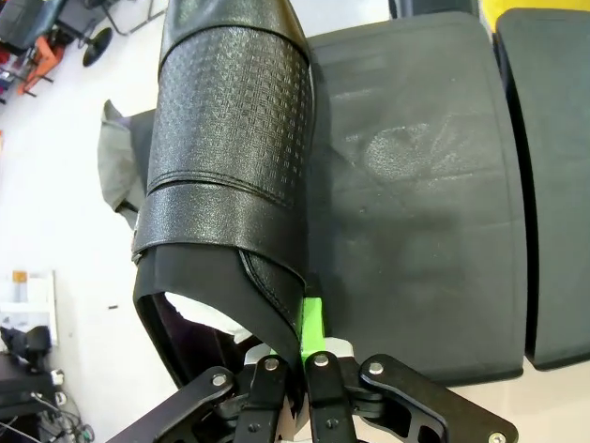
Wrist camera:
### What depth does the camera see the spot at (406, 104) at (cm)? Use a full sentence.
As far as I can tell, the spot at (406, 104) is 20.1 cm from the camera.

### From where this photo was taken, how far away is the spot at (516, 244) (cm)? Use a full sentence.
The estimated depth of the spot at (516, 244) from the camera is 18.5 cm.

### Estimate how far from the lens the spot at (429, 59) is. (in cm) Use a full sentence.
The estimated depth of the spot at (429, 59) from the camera is 19.2 cm.

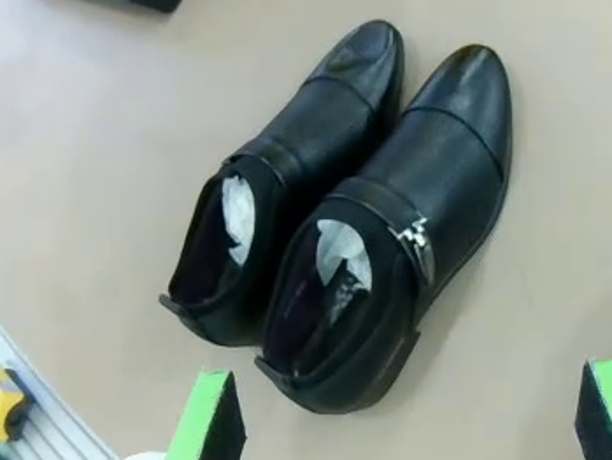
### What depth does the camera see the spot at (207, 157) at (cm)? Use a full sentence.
As far as I can tell, the spot at (207, 157) is 57.1 cm from the camera.

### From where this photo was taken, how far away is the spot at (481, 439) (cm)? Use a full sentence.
The estimated depth of the spot at (481, 439) from the camera is 38.6 cm.

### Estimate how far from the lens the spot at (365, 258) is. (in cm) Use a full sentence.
The estimated depth of the spot at (365, 258) from the camera is 37.4 cm.

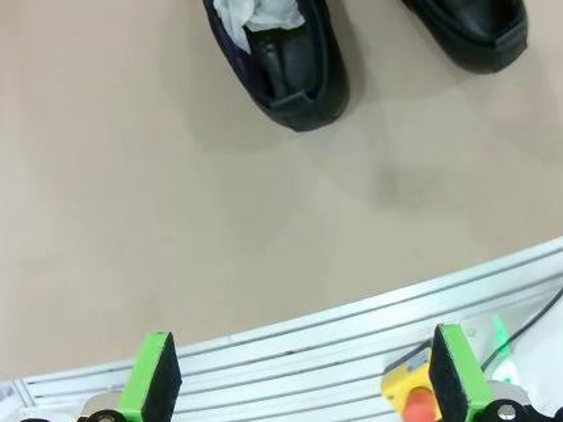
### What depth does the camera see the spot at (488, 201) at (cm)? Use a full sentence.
As far as I can tell, the spot at (488, 201) is 37.4 cm from the camera.

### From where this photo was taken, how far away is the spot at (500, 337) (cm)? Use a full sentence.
The estimated depth of the spot at (500, 337) from the camera is 50.8 cm.

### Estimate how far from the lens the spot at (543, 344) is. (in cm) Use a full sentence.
The estimated depth of the spot at (543, 344) from the camera is 46.2 cm.

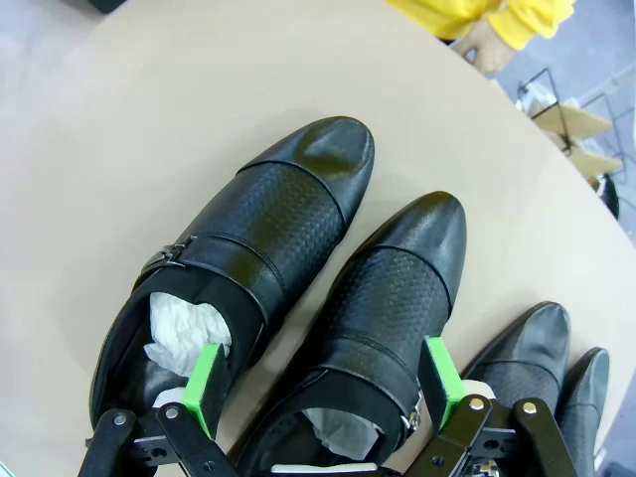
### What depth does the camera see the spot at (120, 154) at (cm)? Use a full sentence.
As far as I can tell, the spot at (120, 154) is 25.2 cm from the camera.

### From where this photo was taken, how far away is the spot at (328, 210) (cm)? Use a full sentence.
The estimated depth of the spot at (328, 210) from the camera is 22.3 cm.

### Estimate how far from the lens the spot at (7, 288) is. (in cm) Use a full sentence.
The estimated depth of the spot at (7, 288) from the camera is 21.9 cm.

